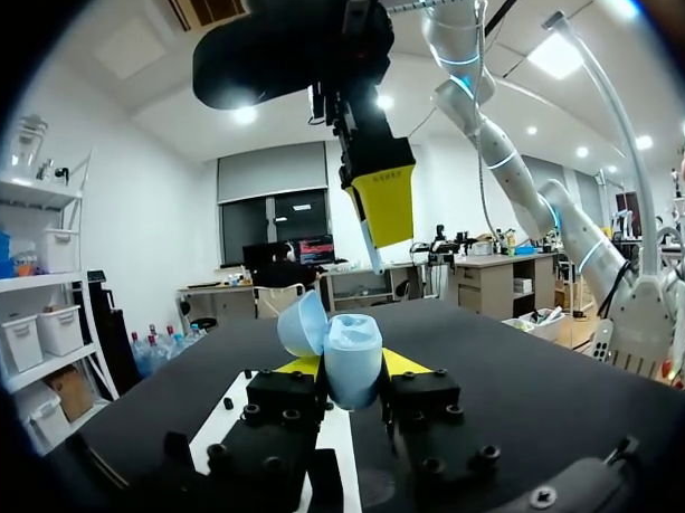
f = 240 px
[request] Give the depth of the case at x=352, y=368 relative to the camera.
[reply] 0.08 meters.
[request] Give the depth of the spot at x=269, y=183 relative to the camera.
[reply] 2.84 meters.
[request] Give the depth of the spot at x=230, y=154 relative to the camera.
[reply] 2.74 meters.
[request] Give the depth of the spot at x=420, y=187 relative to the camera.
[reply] 2.70 meters.
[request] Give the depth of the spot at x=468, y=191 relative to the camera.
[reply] 2.64 meters.
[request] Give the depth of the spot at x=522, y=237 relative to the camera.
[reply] 2.53 meters.
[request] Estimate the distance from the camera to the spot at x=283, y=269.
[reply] 1.91 meters.
